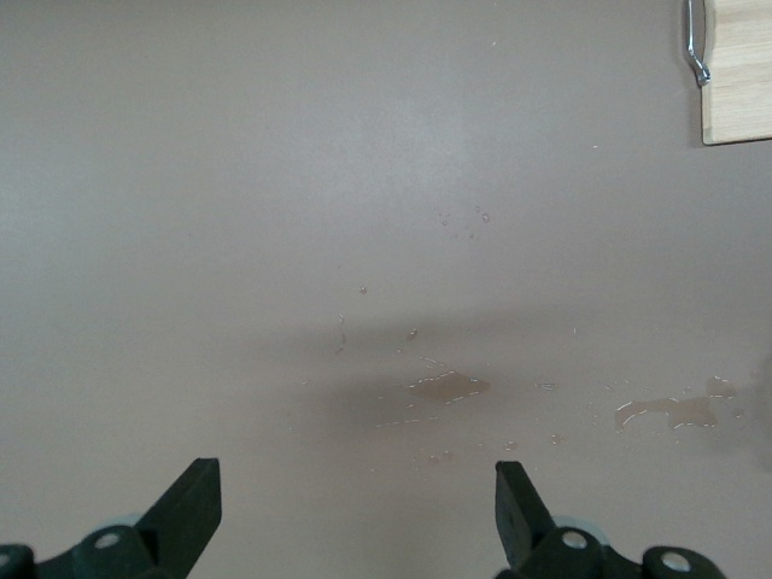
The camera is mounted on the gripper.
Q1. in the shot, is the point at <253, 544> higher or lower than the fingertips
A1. lower

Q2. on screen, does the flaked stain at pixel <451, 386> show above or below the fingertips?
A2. above

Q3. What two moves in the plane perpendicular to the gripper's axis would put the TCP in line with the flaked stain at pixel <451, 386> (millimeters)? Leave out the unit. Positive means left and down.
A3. [-81, 77]

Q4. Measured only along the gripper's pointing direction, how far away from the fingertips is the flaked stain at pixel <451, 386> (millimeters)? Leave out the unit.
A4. 372

